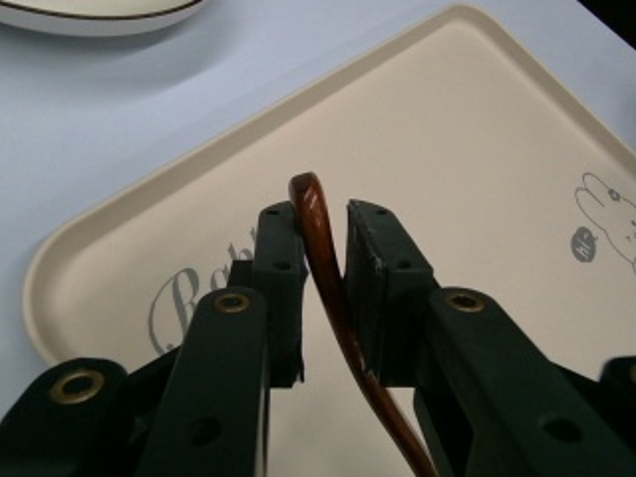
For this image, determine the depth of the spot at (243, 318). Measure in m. roughly 0.071 m
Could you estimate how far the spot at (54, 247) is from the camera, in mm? roughly 144 mm
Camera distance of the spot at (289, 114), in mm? roughly 223 mm
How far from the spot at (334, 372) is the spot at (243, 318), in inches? roughly 4.6 in
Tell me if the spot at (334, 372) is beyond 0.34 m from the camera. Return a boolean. false
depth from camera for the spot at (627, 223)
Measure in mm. roughly 321 mm
